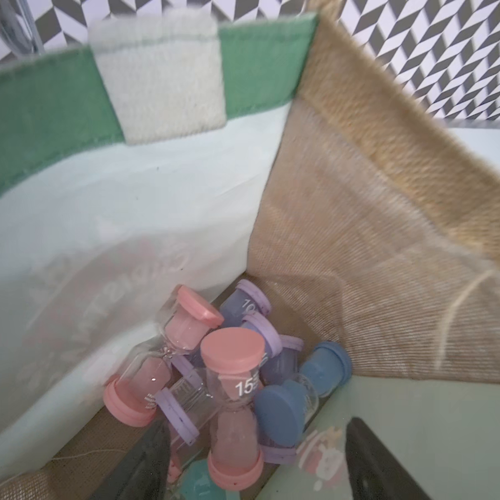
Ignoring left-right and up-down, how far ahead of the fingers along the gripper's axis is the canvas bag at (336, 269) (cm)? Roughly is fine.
The canvas bag at (336, 269): 10 cm.
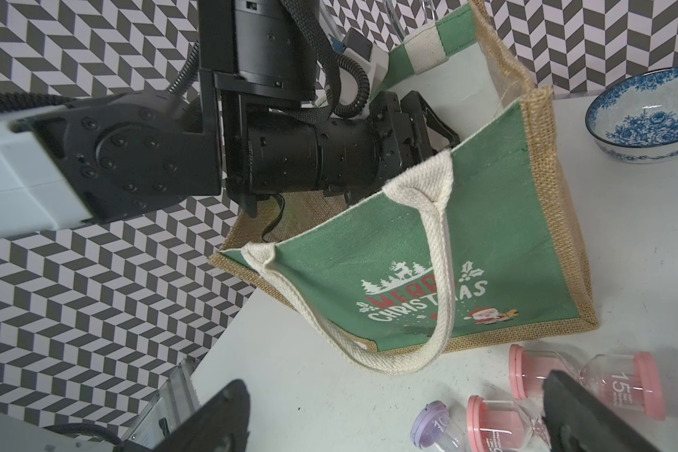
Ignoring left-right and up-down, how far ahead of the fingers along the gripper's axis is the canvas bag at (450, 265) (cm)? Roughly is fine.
The canvas bag at (450, 265): 8 cm.
